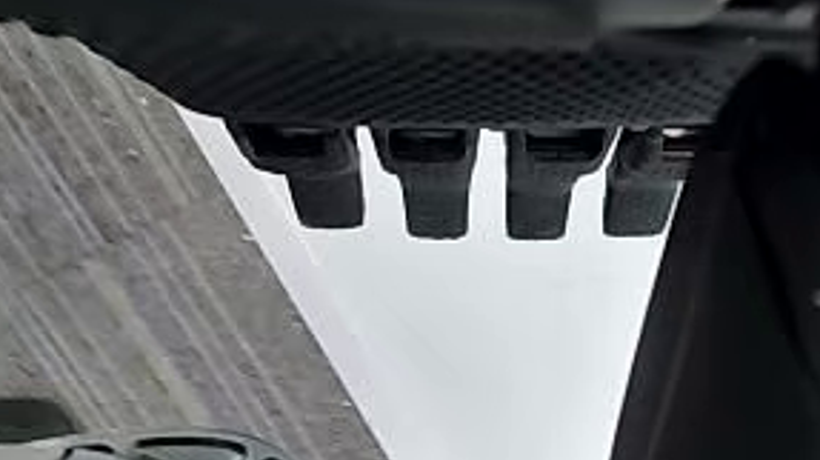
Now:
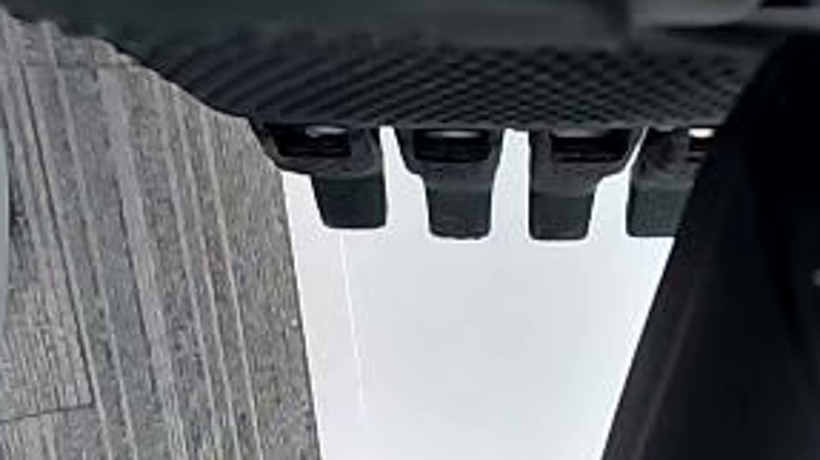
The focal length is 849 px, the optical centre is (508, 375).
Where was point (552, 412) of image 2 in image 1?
[589, 455]
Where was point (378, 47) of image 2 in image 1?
on the gripper
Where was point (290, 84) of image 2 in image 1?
on the gripper
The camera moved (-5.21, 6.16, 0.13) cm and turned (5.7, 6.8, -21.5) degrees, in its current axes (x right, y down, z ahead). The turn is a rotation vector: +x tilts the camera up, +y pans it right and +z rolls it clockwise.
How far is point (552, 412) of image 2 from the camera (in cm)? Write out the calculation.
In image 1: (589, 455)
Lens distortion: small
With the camera's turn undone = (589, 455) rotated by (-5.7, -6.8, 21.5) degrees = (439, 545)
Shift in y = 545 − 412 = 133 px
Pixels from centre = 545 − 375 = 170 px
Depth = (focal length × move down − pixels from centre × move ahead) / shift = (849 × 6.16 − 170 × 0.13) / 133 = (5229.84 − 22.1) / 133 = 5207.74 / 133 = 39.2 cm
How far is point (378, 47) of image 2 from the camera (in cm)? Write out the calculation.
In image 1: it moves with the camera, so can't triangulate
Depth ≈ 7.6 cm
